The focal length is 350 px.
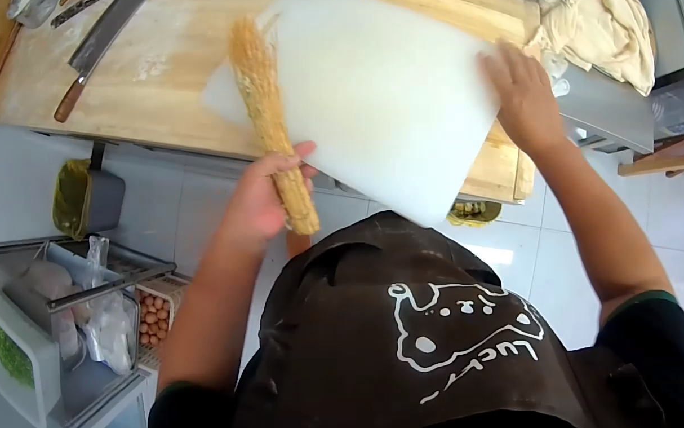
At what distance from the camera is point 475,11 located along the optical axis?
0.56 meters

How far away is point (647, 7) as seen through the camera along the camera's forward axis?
580 mm

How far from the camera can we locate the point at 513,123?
38.9cm

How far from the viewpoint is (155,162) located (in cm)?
135.1

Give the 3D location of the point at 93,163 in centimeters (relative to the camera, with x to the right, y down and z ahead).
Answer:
(-117.7, -21.8, 130.1)

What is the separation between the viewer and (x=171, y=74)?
0.55 m

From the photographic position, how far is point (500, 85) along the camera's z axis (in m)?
0.41

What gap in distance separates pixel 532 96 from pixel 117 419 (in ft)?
4.68

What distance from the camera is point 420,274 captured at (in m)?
0.38

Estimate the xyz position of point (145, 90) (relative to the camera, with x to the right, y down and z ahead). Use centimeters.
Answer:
(-38.3, -22.6, 55.5)

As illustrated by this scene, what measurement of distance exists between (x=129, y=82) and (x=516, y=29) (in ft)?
2.52

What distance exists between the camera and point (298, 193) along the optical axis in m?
0.43

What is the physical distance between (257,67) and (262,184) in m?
0.15

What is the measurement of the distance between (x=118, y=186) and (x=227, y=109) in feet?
3.90

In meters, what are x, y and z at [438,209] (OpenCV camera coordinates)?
(0.122, -0.005, 0.425)

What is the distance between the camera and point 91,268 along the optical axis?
94.5 cm

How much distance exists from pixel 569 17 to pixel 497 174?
15.93 inches
